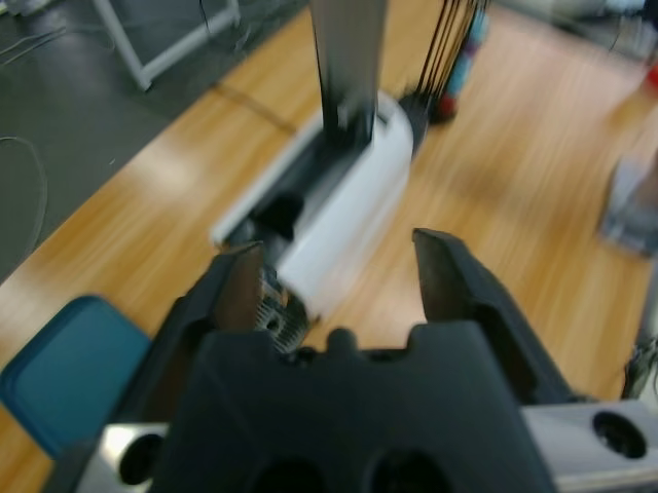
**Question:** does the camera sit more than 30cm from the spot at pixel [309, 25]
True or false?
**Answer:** True.

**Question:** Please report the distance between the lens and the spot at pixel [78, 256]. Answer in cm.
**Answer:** ~43.7cm.

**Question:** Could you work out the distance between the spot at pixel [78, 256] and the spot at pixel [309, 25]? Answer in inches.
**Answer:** ~25.2in.

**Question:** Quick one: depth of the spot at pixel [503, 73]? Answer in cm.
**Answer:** ~64.1cm.

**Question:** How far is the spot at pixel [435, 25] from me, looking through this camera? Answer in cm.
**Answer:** ~69.1cm.

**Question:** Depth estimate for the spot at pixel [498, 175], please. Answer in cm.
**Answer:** ~53.6cm.

